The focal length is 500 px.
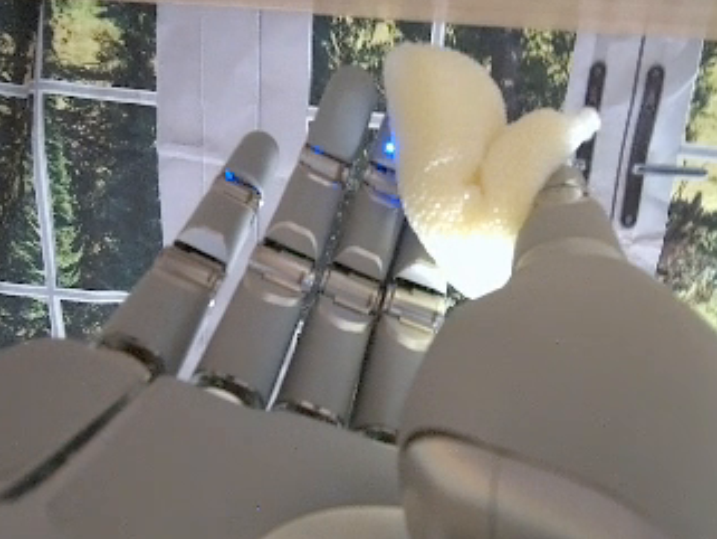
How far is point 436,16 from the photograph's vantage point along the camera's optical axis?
1.374ft

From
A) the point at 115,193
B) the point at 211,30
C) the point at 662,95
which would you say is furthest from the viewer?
the point at 115,193

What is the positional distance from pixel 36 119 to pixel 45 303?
0.185m

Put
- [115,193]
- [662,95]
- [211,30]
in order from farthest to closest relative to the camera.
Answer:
[115,193] > [211,30] > [662,95]

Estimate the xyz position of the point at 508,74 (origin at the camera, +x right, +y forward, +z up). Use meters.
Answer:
(0.131, 0.434, 0.155)

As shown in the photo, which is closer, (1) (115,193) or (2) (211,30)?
(2) (211,30)

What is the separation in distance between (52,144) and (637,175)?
56.5 cm

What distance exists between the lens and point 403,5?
39.6 cm

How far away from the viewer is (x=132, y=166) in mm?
521

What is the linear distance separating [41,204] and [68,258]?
0.187ft

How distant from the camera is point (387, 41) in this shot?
453mm

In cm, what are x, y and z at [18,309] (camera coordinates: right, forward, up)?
(-38.7, 58.2, -4.4)

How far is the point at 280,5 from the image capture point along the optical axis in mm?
438

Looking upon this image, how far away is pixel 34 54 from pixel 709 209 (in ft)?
2.130

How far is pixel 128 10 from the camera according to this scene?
49.1 centimetres

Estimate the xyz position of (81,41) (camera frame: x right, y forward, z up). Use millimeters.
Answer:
(-268, 504, 204)

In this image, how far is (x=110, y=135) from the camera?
20.36 inches

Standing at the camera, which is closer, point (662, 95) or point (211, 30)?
point (662, 95)

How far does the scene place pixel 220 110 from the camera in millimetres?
494

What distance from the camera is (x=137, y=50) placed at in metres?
0.496

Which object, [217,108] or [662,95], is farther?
[217,108]

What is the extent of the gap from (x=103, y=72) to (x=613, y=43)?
1.544ft

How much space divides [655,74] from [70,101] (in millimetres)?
545
